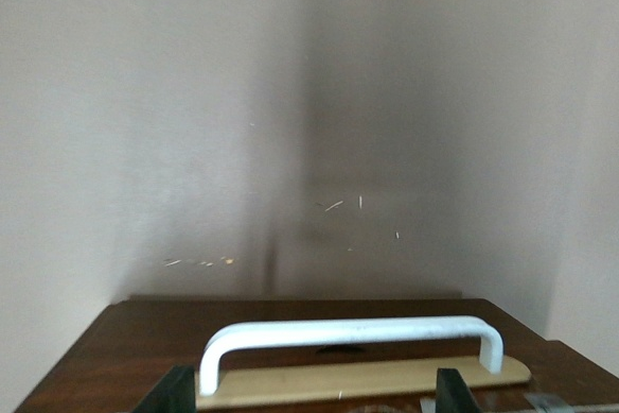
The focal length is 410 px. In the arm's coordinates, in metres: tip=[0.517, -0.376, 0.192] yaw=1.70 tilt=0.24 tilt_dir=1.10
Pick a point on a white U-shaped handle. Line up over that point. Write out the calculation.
White U-shaped handle: pixel (288, 333)
Spot straight below the gripper: (304, 327)
Offset right in the image ≈ -0.007 m
Offset up in the image ≈ -0.002 m
Image right, in the arm's axes = (cos(yaw), sin(yaw)) = (cos(1.70), sin(1.70)) = (-0.129, 0.992)
Image up, in the arm's axes = (-sin(yaw), cos(yaw)) = (-0.992, -0.129)
Move = offset right * image right + offset up * image up = -0.007 * (-0.129, 0.992) + (-0.002) * (-0.992, -0.129) = (0.003, -0.007) m
Target = tip + move = (0.517, -0.376) + (0.003, -0.007) = (0.520, -0.383) m
Distance to move = sqrt(0.003^2 + (-0.007)^2) = 0.008 m
Lined up already (within 0.02 m)? 0.008 < 0.02, so yes
